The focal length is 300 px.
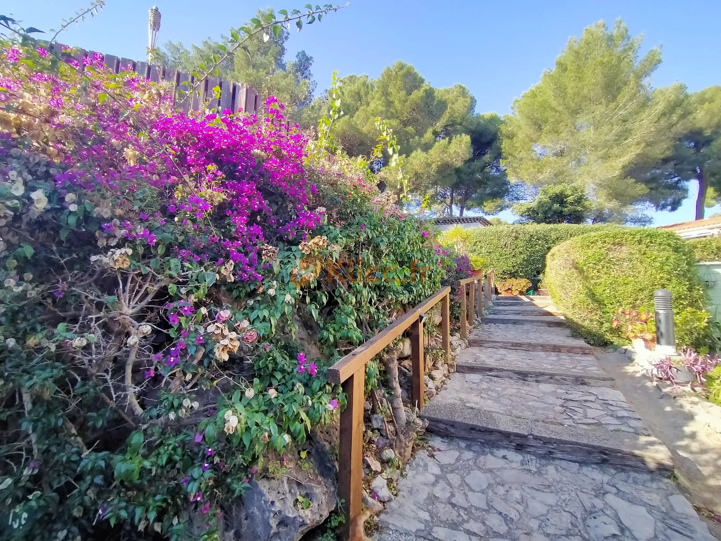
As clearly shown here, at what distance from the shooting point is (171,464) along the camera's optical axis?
1158mm

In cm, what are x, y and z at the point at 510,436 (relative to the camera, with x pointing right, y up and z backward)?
(107, -119, -218)

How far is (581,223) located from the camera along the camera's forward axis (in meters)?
11.0

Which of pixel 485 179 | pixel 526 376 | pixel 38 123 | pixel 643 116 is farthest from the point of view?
pixel 485 179

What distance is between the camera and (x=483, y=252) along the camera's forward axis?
9812 millimetres

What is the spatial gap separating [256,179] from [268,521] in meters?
1.78

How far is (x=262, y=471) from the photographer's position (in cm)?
128

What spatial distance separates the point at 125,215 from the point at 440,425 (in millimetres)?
2449

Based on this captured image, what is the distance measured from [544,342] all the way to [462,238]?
426cm

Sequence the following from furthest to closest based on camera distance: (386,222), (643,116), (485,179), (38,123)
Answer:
1. (485,179)
2. (643,116)
3. (386,222)
4. (38,123)

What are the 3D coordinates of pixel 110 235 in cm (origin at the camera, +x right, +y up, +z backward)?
(-111, 16, -136)

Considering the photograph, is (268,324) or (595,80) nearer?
(268,324)

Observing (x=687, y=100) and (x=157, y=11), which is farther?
(x=687, y=100)

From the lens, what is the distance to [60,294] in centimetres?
124

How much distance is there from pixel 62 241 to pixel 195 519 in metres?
1.29

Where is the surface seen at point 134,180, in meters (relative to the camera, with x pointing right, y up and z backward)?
(-1.12, 0.44, -1.51)

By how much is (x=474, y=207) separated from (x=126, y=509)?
17.3 m

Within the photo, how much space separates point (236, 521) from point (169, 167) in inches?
67.6

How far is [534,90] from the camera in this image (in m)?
13.9

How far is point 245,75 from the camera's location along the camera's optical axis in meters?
8.62

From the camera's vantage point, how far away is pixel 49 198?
48.3 inches

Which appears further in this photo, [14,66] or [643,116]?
[643,116]

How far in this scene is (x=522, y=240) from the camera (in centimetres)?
943
